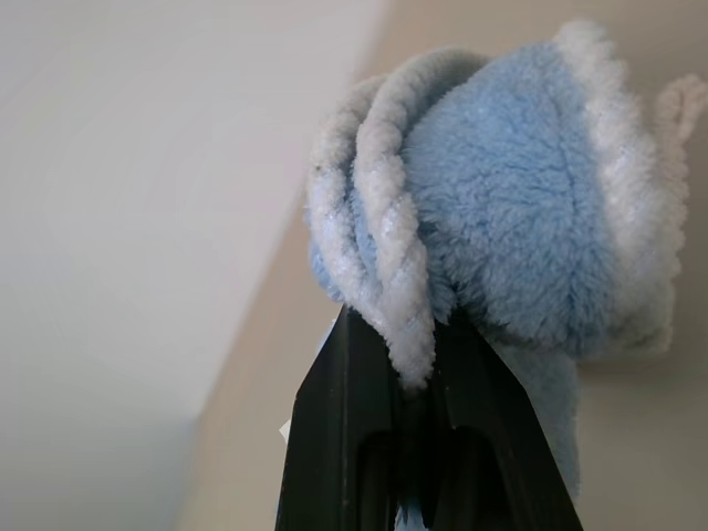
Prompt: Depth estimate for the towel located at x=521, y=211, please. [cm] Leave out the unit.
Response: 6.8

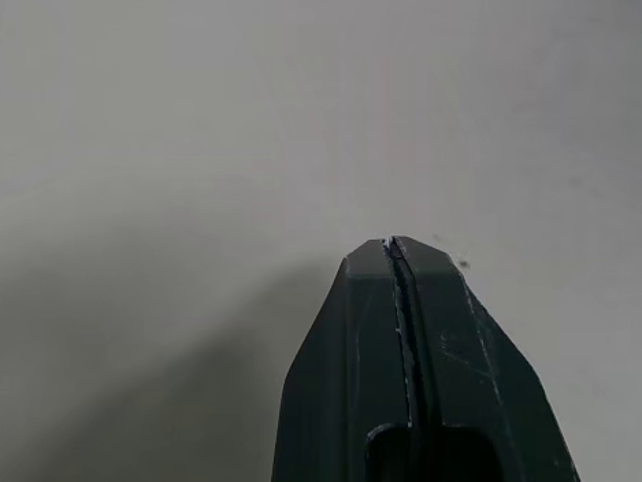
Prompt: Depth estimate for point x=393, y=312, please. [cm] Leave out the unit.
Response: 7.1

